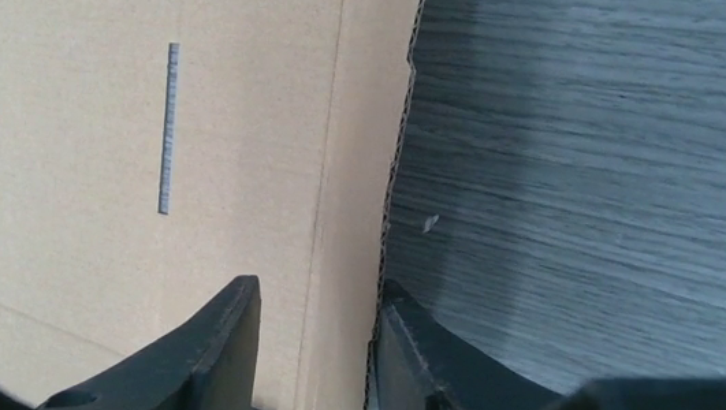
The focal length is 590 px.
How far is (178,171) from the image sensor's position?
7.96 inches

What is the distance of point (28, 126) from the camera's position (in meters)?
0.228

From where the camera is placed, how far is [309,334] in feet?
0.623

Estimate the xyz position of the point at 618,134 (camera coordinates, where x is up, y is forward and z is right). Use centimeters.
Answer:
(1.7, 14.9, 6.2)

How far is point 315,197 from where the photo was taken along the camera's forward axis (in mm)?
183

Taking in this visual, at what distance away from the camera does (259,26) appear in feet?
0.601

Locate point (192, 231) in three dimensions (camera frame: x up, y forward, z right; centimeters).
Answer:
(-0.9, 20.3, -6.0)

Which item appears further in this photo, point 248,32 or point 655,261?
point 248,32

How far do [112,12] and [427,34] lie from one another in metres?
0.116

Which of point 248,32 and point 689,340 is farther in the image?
point 248,32

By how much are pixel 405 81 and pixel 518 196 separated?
4.4cm

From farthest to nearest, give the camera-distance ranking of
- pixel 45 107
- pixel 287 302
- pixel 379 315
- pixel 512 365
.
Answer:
pixel 45 107
pixel 287 302
pixel 512 365
pixel 379 315

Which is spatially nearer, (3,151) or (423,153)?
(423,153)

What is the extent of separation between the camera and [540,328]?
162 mm

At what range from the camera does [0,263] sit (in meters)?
0.246

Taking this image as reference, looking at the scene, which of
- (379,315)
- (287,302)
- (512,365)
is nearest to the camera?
(379,315)

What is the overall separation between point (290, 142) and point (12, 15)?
13.4 centimetres

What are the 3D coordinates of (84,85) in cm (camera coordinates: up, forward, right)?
(4.5, 21.4, -10.4)

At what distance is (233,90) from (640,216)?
124mm

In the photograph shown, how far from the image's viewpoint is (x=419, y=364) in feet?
0.295

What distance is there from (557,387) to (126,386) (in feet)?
0.401

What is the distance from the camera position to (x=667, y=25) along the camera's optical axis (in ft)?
0.468

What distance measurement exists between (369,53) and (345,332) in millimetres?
84
